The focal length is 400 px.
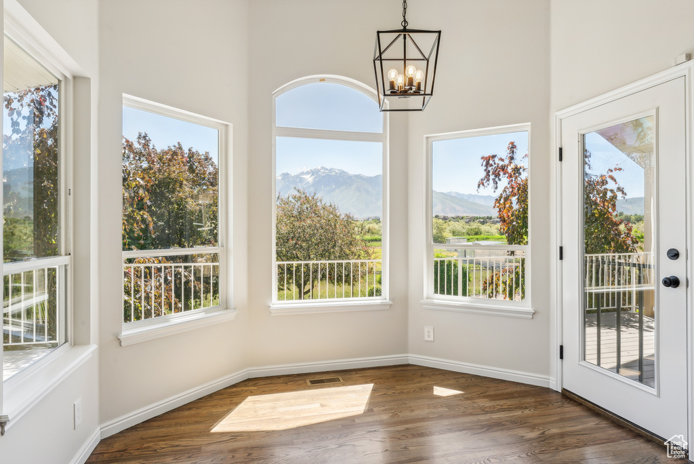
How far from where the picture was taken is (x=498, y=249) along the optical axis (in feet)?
11.3

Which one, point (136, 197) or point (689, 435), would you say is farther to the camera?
point (136, 197)

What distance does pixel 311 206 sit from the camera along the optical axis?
3639 mm

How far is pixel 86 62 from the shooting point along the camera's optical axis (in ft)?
7.32

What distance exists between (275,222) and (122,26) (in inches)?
68.8

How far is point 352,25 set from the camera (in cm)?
360

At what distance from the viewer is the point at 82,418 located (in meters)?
2.18

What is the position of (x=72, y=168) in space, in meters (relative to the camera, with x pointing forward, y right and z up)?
(2.24, -1.54, 0.35)

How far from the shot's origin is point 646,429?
7.93ft

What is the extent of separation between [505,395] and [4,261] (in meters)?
3.20

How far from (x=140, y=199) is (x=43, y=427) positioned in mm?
1440

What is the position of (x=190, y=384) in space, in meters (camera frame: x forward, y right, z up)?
(2.95, -1.15, -1.13)

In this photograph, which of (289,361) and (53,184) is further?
(289,361)

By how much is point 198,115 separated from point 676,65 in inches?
120

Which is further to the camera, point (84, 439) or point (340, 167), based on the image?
point (340, 167)

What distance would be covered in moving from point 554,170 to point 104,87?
321 centimetres

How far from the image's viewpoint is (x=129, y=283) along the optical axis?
2670 millimetres

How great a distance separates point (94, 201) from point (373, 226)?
88.6 inches

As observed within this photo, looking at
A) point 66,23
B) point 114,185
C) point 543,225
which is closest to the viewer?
point 66,23

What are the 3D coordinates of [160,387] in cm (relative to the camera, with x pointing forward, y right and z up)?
(275, -128, -107)

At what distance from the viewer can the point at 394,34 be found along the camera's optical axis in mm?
3723

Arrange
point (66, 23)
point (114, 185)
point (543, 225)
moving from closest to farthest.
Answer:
point (66, 23) < point (114, 185) < point (543, 225)

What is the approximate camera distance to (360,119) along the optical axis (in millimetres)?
3738
